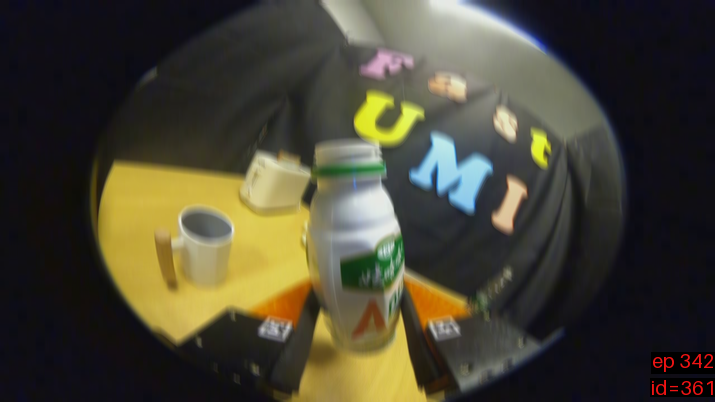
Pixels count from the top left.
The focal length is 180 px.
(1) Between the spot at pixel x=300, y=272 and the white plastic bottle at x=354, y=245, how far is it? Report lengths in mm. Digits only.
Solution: 347
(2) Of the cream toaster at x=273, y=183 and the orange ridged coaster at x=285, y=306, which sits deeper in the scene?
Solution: cream toaster
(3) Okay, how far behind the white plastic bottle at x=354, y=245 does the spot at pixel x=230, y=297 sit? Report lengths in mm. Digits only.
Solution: 113
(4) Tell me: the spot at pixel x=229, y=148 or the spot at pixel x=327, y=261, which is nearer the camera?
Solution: spot at pixel x=327, y=261
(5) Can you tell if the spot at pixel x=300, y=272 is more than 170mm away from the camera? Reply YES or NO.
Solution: YES
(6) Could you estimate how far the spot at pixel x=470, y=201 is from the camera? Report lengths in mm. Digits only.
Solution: 743
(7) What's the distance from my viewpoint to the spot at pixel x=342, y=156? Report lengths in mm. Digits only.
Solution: 84
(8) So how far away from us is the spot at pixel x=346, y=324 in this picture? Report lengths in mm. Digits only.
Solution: 93
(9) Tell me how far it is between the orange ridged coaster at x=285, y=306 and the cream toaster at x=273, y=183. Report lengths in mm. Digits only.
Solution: 528
